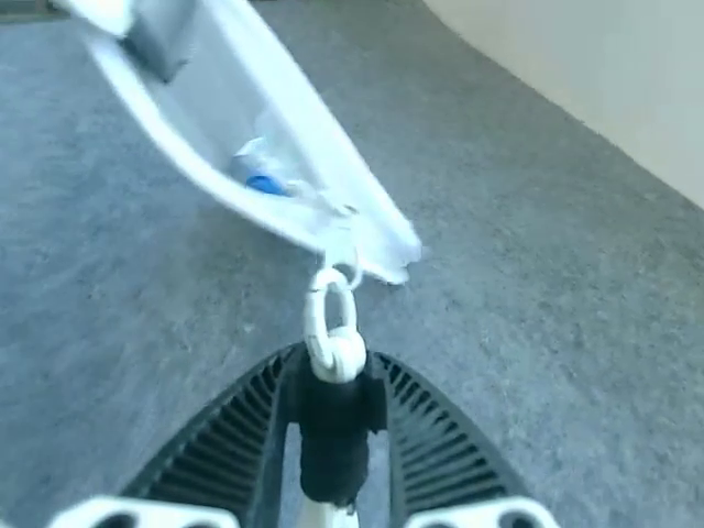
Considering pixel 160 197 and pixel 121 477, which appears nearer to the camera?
pixel 121 477

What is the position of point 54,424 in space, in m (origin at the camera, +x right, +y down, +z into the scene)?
(-0.141, 0.073, 0.226)

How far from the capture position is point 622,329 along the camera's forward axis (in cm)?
31.9

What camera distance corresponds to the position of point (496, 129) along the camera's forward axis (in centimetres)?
45.1

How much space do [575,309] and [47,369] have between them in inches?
11.95

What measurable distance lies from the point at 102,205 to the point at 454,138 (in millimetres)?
280

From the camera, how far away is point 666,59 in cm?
39.9

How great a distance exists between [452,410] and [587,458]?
0.19 meters

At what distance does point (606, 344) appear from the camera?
308mm

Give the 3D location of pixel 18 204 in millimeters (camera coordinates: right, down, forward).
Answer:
(-218, -38, 313)

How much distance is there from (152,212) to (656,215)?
1.258 ft

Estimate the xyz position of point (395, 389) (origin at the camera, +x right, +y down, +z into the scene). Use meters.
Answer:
(0.007, 0.028, 0.113)

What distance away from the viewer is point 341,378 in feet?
0.39

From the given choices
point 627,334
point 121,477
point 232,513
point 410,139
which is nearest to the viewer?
point 232,513

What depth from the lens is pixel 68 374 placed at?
24.3 centimetres

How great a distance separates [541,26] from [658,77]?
0.406 ft

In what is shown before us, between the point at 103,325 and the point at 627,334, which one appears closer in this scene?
the point at 103,325

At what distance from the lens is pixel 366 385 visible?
12.2 cm

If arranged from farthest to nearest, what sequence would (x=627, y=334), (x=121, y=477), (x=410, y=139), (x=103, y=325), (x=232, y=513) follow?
(x=410, y=139) → (x=627, y=334) → (x=103, y=325) → (x=121, y=477) → (x=232, y=513)

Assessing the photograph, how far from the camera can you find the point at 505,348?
294 mm

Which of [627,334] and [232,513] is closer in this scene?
[232,513]

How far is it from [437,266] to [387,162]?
111 mm

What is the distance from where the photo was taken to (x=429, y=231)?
1.149 ft
